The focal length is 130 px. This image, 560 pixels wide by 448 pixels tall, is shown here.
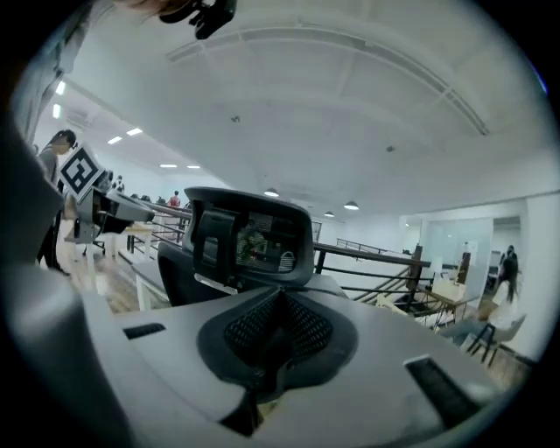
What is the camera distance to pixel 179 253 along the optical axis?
0.261 metres

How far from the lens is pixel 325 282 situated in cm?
89.3

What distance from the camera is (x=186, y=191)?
261 millimetres

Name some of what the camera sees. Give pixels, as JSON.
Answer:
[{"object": "chair", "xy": [249, 241]}]

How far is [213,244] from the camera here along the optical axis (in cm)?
19.2

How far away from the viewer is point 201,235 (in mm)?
190

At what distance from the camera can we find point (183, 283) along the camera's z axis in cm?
28.9
